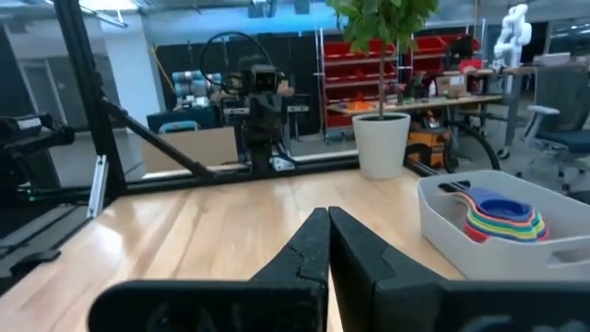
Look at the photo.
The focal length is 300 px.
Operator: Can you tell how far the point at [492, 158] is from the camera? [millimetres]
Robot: It's 2941 mm away.
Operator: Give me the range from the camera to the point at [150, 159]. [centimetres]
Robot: Roughly 197.2 cm.
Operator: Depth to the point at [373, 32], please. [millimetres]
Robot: Somewhere near 567 mm.
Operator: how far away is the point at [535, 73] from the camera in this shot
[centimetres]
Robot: Approximately 272.3 cm.
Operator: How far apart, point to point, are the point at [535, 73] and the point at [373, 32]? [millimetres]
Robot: 3033 mm
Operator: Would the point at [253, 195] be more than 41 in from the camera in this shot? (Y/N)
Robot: N
